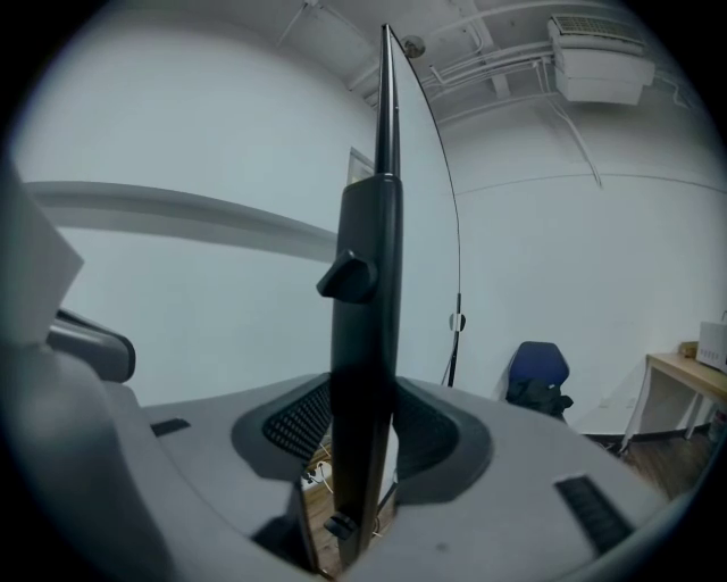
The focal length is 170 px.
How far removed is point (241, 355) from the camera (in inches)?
29.54

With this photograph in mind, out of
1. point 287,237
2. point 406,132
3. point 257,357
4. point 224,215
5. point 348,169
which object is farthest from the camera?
point 406,132

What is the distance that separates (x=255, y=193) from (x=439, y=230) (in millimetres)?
1455

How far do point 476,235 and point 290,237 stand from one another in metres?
1.504

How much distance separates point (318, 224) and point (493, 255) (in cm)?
138.8

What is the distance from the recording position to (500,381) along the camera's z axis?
1.097 meters

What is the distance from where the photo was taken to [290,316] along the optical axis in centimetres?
97.3

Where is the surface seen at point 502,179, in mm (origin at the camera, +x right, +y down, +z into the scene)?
(1246, -1006, 1136)

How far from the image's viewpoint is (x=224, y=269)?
70.6 centimetres

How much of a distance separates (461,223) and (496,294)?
72.7 centimetres

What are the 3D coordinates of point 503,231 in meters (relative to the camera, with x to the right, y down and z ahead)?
(1.169, -0.495, 1.168)

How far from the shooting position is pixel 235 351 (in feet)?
2.392

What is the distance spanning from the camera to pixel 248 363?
0.772m

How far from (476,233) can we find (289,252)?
152.7cm

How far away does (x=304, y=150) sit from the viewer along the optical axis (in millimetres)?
828

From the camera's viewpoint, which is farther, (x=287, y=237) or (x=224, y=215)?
(x=287, y=237)

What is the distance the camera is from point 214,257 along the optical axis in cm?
66.7

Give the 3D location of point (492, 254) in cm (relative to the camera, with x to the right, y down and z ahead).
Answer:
(108.0, -30.6, 124.0)

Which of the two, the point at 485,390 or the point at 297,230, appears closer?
the point at 297,230

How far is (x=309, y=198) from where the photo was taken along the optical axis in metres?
0.882

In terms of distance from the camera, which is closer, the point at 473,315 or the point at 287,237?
the point at 287,237

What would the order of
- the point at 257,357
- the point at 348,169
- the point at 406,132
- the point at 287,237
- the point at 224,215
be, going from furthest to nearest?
the point at 406,132, the point at 348,169, the point at 287,237, the point at 257,357, the point at 224,215

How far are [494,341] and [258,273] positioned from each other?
175.5 centimetres
